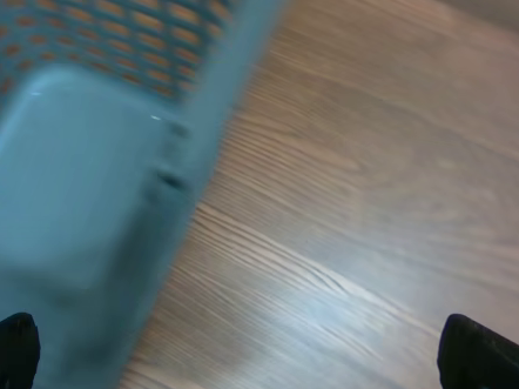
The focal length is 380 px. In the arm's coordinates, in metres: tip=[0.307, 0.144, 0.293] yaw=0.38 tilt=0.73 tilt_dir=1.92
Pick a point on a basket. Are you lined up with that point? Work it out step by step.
Basket: pixel (48, 95)
Where the gripper would land if lowered straight down: (225, 316)
Error right in the image ≈ -0.198 m
Error up in the image ≈ 0.232 m
Image right, in the arm's axes = (cos(yaw), sin(yaw)) = (cos(0.38), sin(0.38)) = (0.929, 0.371)
Image up, in the arm's axes = (-sin(yaw), cos(yaw)) = (-0.371, 0.929)
Move = error right × image right + error up × image up = -0.198 × (0.929, 0.371) + 0.232 × (-0.371, 0.929) = (-0.270, 0.142) m
Goal = tip + move = (0.307, 0.144) + (-0.270, 0.142) = (0.037, 0.286) m
Distance to move = √((-0.270)² + 0.142²) = 0.305 m
Lined up (within 0.02 m)? 0.305 ≥ 0.02, so no
